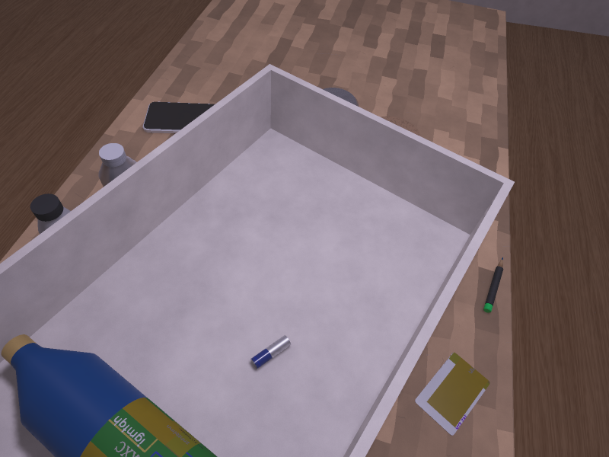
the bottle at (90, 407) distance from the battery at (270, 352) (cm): 19.6
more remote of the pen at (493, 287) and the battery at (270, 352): pen
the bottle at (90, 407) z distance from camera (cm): 40.3
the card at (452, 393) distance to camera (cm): 52.2
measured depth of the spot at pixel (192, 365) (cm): 51.8
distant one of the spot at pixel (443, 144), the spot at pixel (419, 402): spot at pixel (443, 144)
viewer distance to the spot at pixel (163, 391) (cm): 50.0
